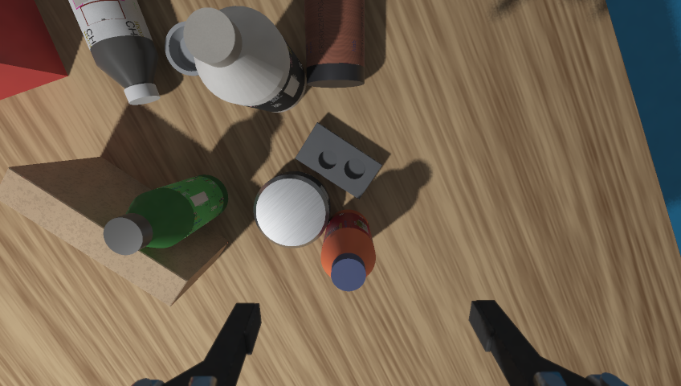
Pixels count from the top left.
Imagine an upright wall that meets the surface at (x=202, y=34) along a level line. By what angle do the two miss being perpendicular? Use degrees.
About 0 deg.

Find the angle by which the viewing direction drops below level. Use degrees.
About 79 deg.

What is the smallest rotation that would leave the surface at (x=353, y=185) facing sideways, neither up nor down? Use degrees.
About 90 deg.

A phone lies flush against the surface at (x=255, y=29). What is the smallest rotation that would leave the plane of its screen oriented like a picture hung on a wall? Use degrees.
About 31 deg.

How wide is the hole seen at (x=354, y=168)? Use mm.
About 23mm.

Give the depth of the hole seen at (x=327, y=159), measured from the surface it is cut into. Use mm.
About 8mm.

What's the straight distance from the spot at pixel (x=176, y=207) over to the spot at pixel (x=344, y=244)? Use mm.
About 151mm.

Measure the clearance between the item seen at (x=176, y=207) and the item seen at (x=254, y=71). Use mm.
About 99mm.

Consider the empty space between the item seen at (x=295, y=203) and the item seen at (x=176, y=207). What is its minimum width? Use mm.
About 39mm.

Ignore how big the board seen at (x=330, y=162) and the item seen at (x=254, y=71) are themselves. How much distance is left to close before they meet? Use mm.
About 31mm.

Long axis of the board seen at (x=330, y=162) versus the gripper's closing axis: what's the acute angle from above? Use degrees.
About 33 deg.

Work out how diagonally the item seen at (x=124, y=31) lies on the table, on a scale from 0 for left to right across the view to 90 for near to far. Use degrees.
About 73 deg.

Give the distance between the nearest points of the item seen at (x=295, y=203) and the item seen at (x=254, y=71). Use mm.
About 68mm.

